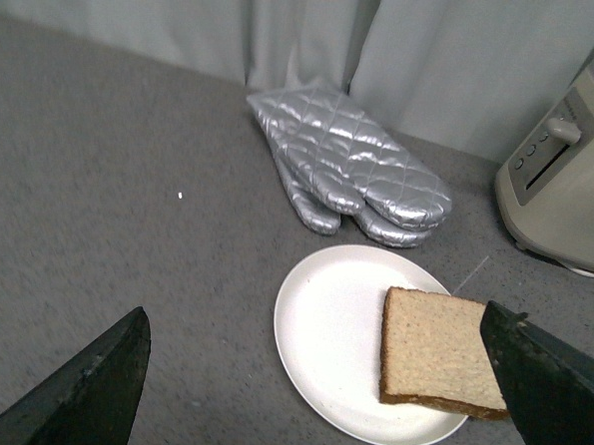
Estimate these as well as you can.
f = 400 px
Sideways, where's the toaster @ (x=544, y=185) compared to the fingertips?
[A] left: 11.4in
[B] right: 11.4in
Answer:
[B]
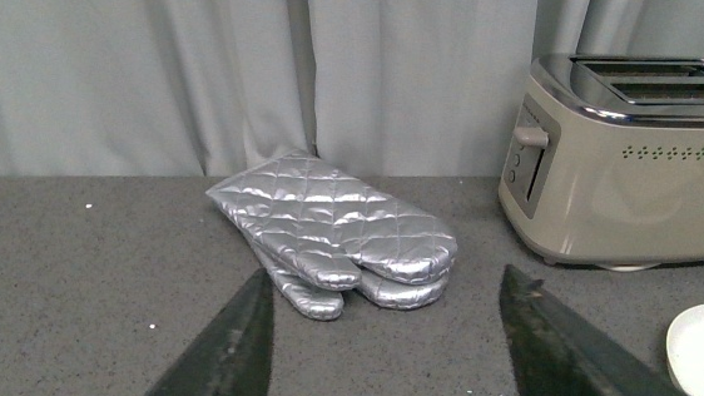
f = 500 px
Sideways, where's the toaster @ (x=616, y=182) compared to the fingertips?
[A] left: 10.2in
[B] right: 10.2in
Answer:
[B]
